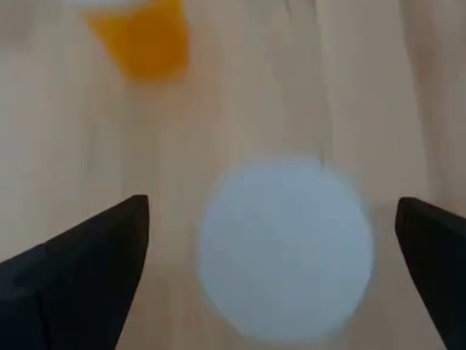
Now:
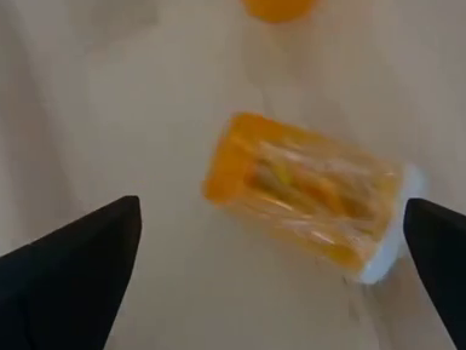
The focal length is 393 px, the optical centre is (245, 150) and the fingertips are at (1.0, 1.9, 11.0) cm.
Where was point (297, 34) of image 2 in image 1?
[157, 95]
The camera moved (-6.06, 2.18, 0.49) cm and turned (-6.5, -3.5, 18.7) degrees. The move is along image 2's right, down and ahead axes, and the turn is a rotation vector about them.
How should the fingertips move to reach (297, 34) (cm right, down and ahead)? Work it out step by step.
In image 1: (157, 95)
Lens distortion: small
Corrected for the turn = (157, 95) rotated by (6.5, 3.5, -18.7) degrees = (160, 78)
Shift in x = 160 - 297 = -137 px
Pixels from centre = 160 - 245 = -85 px
Depth = (focal length · move right - pixels from centre · move ahead) / shift = (393 · (-6.06) - (-85) · 0.49) / (-137) = (-2381.58 - (-41.65)) / (-137) = -2339.93 / (-137) = 17.1 cm
Right of the camera = (x - centre x) · depth / focal length = (297 - 245) · 17.1 / 393 = 2.3 cm
Down from the camera = (y - centre y) · depth / focal length = (34 - 150) · 17.1 / 393 = -5.0 cm
From the fingertips = (right, down, depth) - fingertips = (2.3, -5.0, 17.1) - (1.0, 1.9, 11.0) = (1.3, -6.9, 6.1) cm
Between the fingers? no
